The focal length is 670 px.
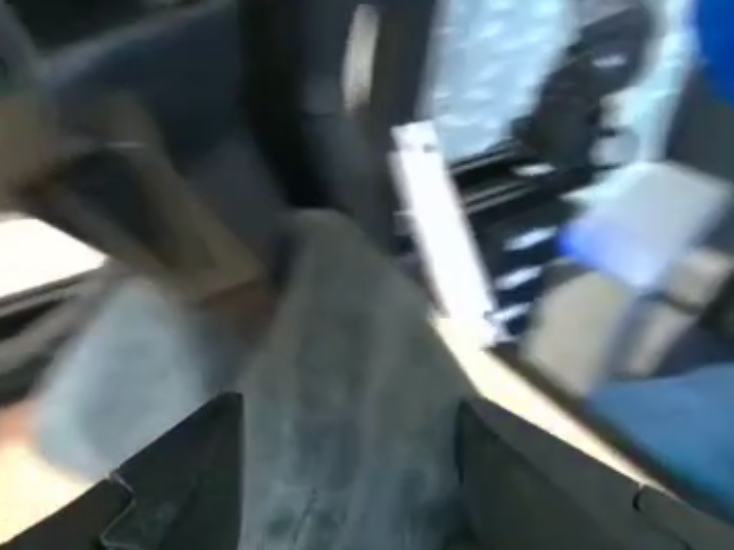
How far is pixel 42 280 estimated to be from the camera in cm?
41.9

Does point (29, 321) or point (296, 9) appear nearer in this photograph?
point (296, 9)

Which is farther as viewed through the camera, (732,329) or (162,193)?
(732,329)

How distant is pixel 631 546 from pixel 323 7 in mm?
97

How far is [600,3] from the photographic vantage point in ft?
1.823

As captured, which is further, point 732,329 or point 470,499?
point 732,329

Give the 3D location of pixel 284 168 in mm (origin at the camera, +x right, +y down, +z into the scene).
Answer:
(-16, -20, 128)

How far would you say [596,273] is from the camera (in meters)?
0.653

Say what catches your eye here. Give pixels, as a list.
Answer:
- cap (344, 457)

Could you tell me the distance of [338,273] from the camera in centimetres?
11.5

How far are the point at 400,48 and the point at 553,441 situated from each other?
1.208ft

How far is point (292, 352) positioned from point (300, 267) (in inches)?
0.59

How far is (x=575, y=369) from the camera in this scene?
3.008ft

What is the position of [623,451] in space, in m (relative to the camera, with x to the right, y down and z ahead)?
(0.144, 0.101, 0.387)

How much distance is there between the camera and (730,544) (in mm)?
64

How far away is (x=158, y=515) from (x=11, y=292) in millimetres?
386

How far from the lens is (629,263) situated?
651 mm

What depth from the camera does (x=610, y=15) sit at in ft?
1.824
